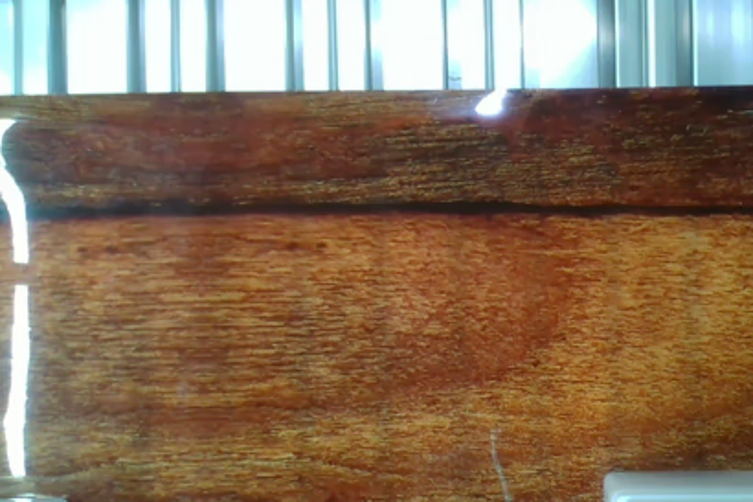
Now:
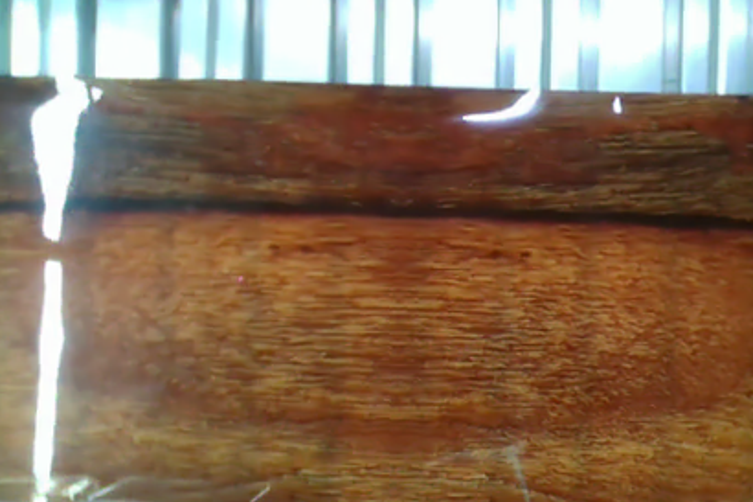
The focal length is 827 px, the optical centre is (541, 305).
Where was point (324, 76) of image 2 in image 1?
[125, 85]
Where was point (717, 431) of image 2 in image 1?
[508, 399]
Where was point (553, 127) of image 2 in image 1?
[342, 125]
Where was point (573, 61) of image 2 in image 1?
[360, 63]
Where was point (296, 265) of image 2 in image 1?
[103, 266]
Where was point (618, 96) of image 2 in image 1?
[402, 94]
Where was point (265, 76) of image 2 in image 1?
[69, 88]
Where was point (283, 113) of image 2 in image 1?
[86, 123]
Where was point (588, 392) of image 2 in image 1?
[387, 371]
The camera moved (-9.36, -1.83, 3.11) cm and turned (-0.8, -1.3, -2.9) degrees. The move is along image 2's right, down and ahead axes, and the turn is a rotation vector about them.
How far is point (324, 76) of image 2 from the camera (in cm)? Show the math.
Match in image 1: (125, 85)
Lens distortion: small
Without the rotation = (125, 85) rotated by (0.8, 1.3, 2.9) degrees = (158, 55)
Parallax in x = 158 − 324 = -166 px
Pixels from centre = 158 − 541 = -383 px
Depth = (focal length × move right − pixels from centre × move ahead) ÷ parallax = (827 × (-9.36) − (-383) × 3.11) ÷ (-166) = (-7740.72 − (-1191.13)) ÷ (-166) = -6549.59 ÷ (-166) = 39.5 cm
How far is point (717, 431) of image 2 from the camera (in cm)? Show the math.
Match in image 1: (508, 399)
Lens distortion: small
Without the rotation = (508, 399) rotated by (0.8, 1.3, 2.9) degrees = (522, 386)
Parallax in x = 522 − 717 = -195 px
Pixels from centre = 522 − 541 = -19 px
Depth = (focal length × move right − pixels from centre × move ahead) ÷ parallax = (827 × (-9.36) − (-19) × 3.11) ÷ (-195) = (-7740.72 − (-59.09)) ÷ (-195) = -7681.63 ÷ (-195) = 39.4 cm
